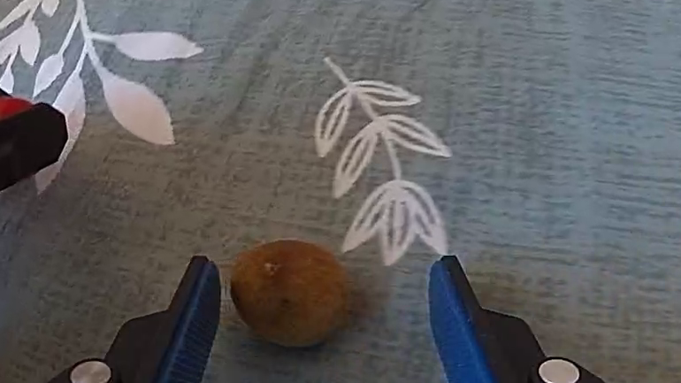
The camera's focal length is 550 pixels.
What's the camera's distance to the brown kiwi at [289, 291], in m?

~0.117 m

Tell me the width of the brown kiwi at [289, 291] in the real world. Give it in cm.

~2.9 cm

